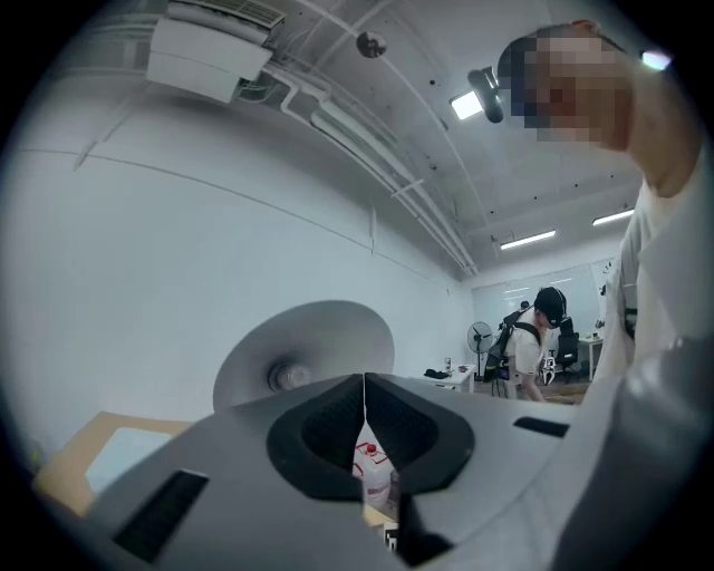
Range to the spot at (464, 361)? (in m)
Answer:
3.653 m
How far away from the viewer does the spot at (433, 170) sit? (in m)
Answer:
2.339 m
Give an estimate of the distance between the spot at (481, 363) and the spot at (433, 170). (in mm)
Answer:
4554 mm
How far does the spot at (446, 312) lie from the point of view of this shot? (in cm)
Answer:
312.9 cm
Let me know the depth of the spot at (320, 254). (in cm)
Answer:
130.4 cm
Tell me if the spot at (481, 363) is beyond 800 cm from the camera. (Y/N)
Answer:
N
